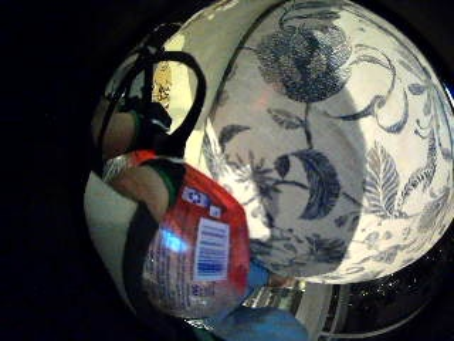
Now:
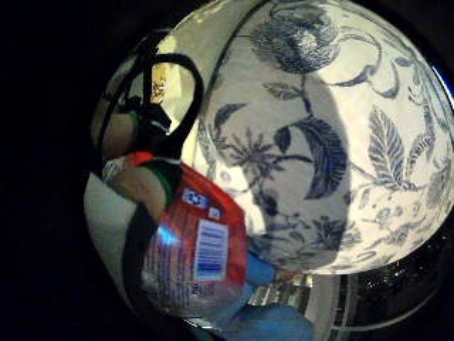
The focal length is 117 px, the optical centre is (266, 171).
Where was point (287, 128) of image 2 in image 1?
[287, 157]
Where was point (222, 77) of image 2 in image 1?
[226, 94]
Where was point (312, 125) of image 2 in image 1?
[311, 157]
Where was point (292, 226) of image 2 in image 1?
[286, 239]
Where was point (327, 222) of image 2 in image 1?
[318, 239]
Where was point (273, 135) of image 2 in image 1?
[273, 161]
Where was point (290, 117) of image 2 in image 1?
[290, 146]
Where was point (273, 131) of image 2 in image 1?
[273, 157]
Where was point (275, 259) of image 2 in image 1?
[269, 264]
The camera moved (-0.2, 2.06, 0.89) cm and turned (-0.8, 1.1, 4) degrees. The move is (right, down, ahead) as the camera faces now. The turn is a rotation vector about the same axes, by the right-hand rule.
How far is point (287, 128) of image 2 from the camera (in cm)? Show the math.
In image 1: (287, 157)
Lens distortion: small
Corrected for the turn = (287, 157) rotated by (0.8, -1.1, -4) degrees = (284, 154)
Parallax in y = 154 - 128 = 26 px
Pixels from centre = 154 - 171 = -17 px
Depth = (focal length * move down - pixels from centre * move ahead) / parallax = (117 * 2.06 - (-17) * 0.89) / 26 = (241.02 - (-15.13)) / 26 = 256.15 / 26 = 9.9 cm
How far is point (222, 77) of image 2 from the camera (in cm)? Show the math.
In image 1: (226, 94)
Lens distortion: too large to triangulate
Estimated depth ≈ 9.1 cm
